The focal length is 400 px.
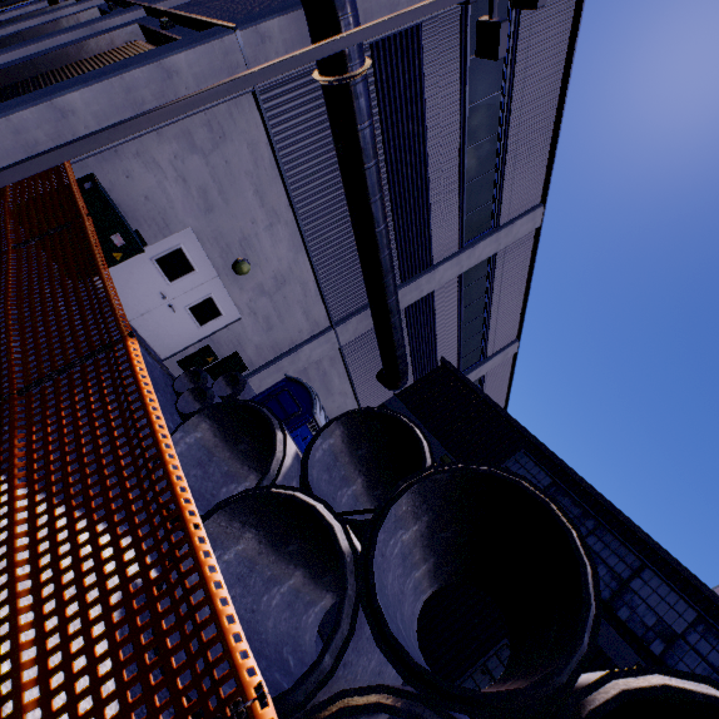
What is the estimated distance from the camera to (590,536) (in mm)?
9841

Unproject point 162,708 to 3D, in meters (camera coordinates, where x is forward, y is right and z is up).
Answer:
(1.81, -0.91, -1.62)

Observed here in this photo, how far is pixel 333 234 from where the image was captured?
467 inches

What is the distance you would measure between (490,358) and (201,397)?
15.9m

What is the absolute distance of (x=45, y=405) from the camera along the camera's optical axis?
3.29m

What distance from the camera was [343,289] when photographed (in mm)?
13308

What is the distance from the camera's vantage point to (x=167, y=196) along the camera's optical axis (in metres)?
8.96

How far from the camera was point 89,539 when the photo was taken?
2.42 metres

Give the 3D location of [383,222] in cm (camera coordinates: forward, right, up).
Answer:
(1073, 65, 361)

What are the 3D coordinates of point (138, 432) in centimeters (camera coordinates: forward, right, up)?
(285, -157, -52)

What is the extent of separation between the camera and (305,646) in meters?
7.25

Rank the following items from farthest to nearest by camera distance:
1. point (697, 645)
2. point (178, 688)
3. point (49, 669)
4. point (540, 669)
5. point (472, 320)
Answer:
point (472, 320) > point (697, 645) > point (540, 669) > point (49, 669) > point (178, 688)

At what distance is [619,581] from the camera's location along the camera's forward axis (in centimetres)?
913

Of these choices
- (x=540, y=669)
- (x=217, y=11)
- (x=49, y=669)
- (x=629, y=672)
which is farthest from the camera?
(x=217, y=11)

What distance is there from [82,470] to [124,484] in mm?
390

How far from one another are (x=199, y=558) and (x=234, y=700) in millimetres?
699

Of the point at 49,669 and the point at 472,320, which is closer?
the point at 49,669

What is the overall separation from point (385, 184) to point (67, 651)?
11999mm

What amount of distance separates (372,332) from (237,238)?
649 centimetres

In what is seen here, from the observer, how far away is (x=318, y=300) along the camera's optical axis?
13.0 meters

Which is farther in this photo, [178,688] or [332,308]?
[332,308]

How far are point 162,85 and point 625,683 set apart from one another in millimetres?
10504

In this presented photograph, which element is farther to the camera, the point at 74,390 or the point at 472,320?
the point at 472,320
